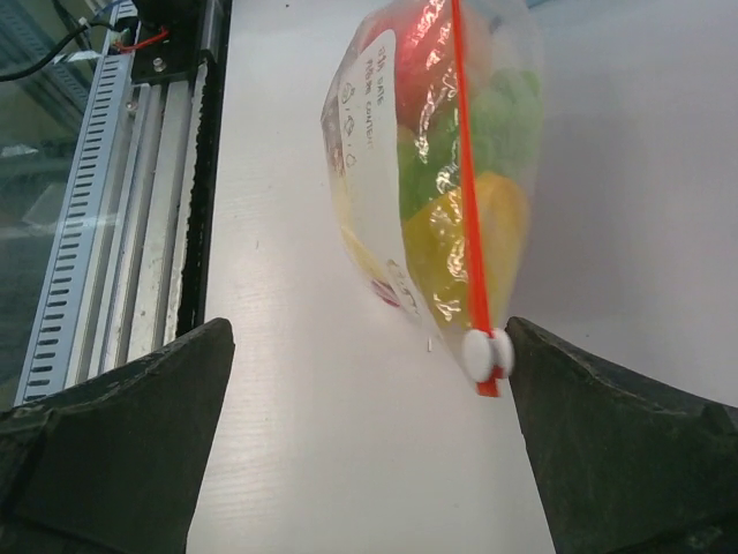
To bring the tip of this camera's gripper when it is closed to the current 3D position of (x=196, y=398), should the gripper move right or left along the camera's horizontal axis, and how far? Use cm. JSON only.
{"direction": "left", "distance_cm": 4.4}

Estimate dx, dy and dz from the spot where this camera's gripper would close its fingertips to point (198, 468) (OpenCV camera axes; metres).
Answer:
(-0.045, 0.034, -0.030)

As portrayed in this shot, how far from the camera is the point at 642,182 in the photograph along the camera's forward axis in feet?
1.200

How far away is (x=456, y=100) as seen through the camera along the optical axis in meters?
0.173

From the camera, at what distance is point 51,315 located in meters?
0.377

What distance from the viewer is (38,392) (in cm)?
35.1

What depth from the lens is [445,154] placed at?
17.2 cm

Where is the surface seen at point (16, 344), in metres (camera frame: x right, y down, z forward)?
(-0.296, 0.056, 0.371)

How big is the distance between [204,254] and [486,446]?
0.905ft

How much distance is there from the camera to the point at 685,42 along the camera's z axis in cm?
41.8

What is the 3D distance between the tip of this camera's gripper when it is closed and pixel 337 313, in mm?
204

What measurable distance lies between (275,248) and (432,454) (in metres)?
0.204

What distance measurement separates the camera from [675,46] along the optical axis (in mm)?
417

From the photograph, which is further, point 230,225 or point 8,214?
point 8,214

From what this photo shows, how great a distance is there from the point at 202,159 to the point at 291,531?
1.086 feet

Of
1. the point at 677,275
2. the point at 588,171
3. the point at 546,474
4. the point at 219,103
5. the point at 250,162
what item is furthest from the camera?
the point at 219,103

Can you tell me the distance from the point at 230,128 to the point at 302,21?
0.156 meters

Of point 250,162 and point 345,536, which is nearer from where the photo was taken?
point 345,536

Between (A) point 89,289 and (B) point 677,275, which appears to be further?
(A) point 89,289

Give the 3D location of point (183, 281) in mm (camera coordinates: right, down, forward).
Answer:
(-159, 4, 379)

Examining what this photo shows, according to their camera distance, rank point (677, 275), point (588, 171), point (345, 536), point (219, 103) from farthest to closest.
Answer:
1. point (219, 103)
2. point (588, 171)
3. point (677, 275)
4. point (345, 536)

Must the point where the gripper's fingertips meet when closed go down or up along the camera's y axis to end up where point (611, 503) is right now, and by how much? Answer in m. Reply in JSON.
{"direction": "down", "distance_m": 0.026}

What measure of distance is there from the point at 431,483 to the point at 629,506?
9.42 inches

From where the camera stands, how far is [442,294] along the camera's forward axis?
6.50 inches

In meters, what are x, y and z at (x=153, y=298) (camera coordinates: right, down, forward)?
(-0.183, 0.018, 0.374)

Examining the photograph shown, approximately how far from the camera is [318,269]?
0.369 metres

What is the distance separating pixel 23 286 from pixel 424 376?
357 mm
